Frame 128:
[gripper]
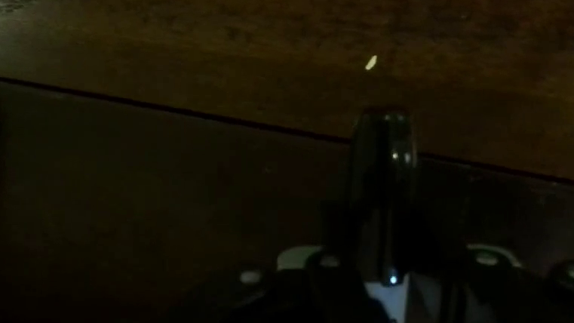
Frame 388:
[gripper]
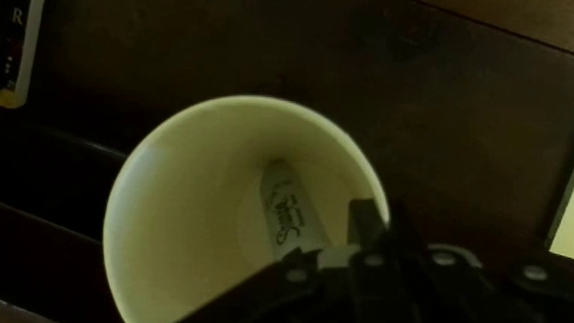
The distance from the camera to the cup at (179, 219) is twenty centimetres.
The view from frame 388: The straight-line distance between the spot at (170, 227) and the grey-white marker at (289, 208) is four centimetres.
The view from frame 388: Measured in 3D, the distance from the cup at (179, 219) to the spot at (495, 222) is thirty-nine centimetres.
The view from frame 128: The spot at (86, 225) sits thirty-seven centimetres from the camera.
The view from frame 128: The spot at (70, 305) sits thirty-seven centimetres from the camera.
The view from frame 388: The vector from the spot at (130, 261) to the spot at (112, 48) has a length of forty centimetres.
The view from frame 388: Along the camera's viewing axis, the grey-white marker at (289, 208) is twenty centimetres out.
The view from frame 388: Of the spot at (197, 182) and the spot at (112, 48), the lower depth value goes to the spot at (197, 182).
